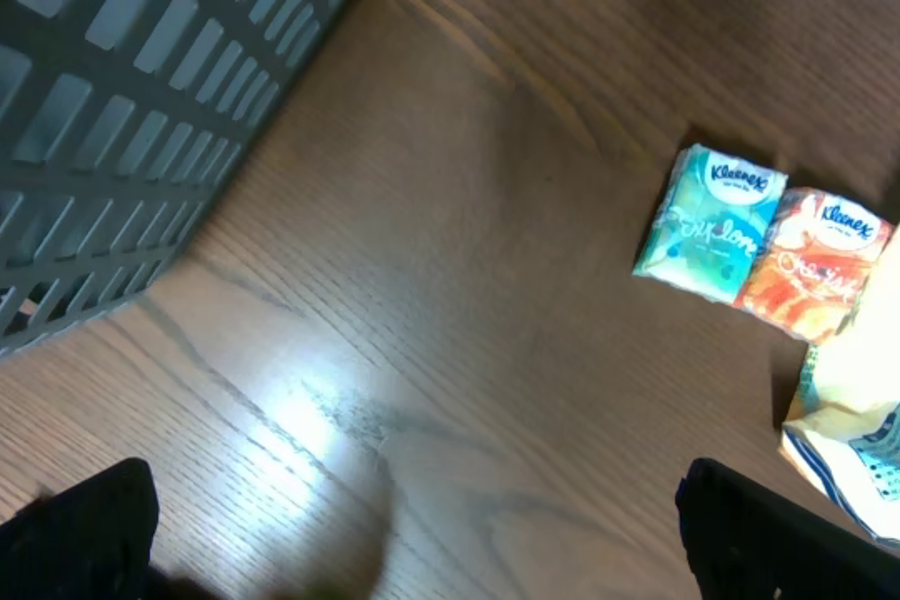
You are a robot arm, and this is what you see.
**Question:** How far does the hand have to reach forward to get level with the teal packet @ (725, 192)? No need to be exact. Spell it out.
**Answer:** Twenty-one centimetres

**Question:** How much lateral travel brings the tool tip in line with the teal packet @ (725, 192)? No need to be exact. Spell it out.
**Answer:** Sixteen centimetres to the right

